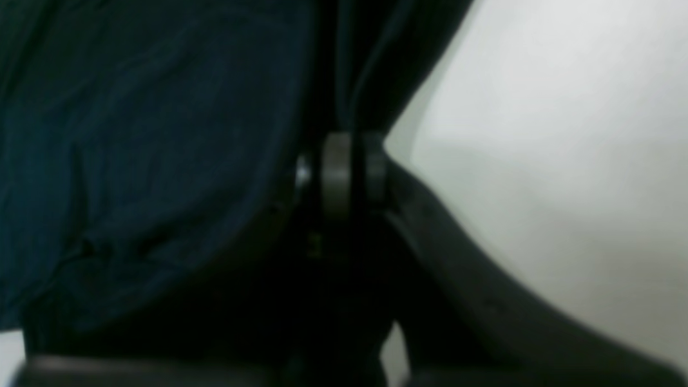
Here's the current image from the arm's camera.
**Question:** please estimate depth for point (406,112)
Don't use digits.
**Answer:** One hundred twenty millimetres

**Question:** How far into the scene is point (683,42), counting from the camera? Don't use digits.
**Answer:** Ninety millimetres

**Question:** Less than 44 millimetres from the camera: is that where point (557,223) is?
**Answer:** No

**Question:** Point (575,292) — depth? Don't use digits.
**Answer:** Ninety-nine millimetres

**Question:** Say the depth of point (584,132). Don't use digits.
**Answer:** One hundred millimetres

